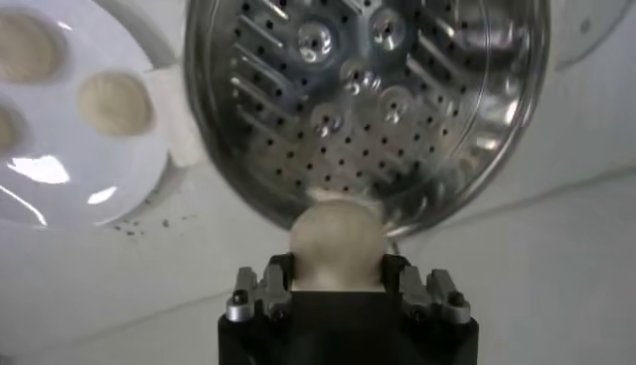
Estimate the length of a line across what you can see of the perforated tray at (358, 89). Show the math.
Physical size ≈ 29.6 cm
Edges: (196, 119), (530, 119)
Apparent size = 530 - 196 = 334 px
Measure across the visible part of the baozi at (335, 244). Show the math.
Physical size ≈ 6.6 cm
Edges: (290, 244), (386, 244)
Apparent size = 386 - 290 = 96 px
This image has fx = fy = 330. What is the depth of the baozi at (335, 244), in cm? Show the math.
Depth = focal length × physical size / apparent size = 330 × 6.6 / 96 = 22.7 cm
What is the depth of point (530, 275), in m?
0.67
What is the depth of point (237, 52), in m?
0.31
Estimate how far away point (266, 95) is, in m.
0.33
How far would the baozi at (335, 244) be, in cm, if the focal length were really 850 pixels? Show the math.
Depth = focal length × physical size / apparent size = 850 × 6.6 / 96 = 58.4 cm
